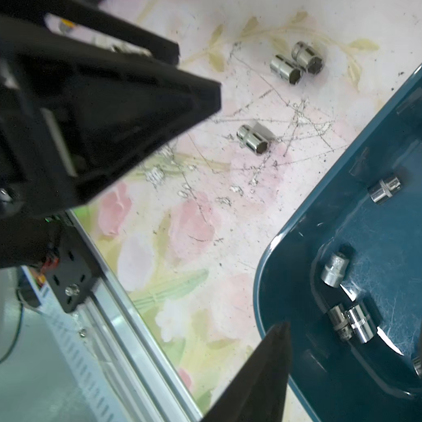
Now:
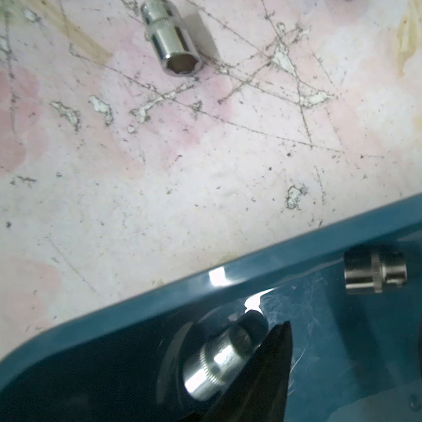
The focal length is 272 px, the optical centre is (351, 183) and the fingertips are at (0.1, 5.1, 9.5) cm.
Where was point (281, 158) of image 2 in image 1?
[322, 164]
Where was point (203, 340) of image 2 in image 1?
[324, 264]
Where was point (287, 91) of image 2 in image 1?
[311, 132]
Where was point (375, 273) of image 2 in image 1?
[383, 187]
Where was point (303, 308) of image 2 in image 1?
[363, 228]
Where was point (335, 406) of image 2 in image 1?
[400, 267]
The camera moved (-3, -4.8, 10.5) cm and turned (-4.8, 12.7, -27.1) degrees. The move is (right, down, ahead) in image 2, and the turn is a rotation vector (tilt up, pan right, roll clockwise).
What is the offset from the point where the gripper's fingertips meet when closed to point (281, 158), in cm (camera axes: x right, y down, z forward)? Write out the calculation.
In image 1: (322, 164)
Lens distortion: small
With the camera's turn undone = (322, 164) rotated by (4.8, -12.7, 27.1) degrees = (278, 114)
Parallax in y = 114 − 158 = -44 px
Pixels from centre = 114 − 183 = -69 px
Depth = (focal length × move down − pixels from centre × move ahead) ÷ parallax = (272 × (-4.8) − (-69) × 10.5) ÷ (-44) = (-1305.6 − (-724.5)) ÷ (-44) = -581.1 ÷ (-44) = 13.2 cm
Right of the camera = (x − centre x) × depth ÷ focal length = (281 − 351) × 13.2 ÷ 272 = -3.4 cm
Down from the camera = (y − centre y) × depth ÷ focal length = (158 − 183) × 13.2 ÷ 272 = -1.2 cm
From the fingertips = (right, down, depth) − fingertips = (-3.4, -1.2, 13.2) − (0.1, 5.1, 9.5) = (-3.5, -6.3, 3.7) cm
Would closing now pinch that exact spot? no
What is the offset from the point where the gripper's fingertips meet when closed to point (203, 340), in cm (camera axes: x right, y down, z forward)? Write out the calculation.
In image 1: (324, 264)
Lens distortion: small
With the camera's turn undone = (324, 264) rotated by (4.8, -12.7, 27.1) degrees = (233, 208)
Parallax in y = 208 − 340 = -132 px
Pixels from centre = 208 − 183 = 25 px
Depth = (focal length × move down − pixels from centre × move ahead) ÷ parallax = (272 × (-4.8) − 25 × 10.5) ÷ (-132) = (-1305.6 − 262.5) ÷ (-132) = -1568.1 ÷ (-132) = 11.9 cm
Right of the camera ≈ -6.5 cm
Down from the camera ≈ 6.4 cm
From the fingertips = (right, down, depth) − fingertips = (-6.5, 6.4, 11.9) − (0.1, 5.1, 9.5) = (-6.6, 1.3, 2.4) cm
Would closing now pinch that exact spot? no
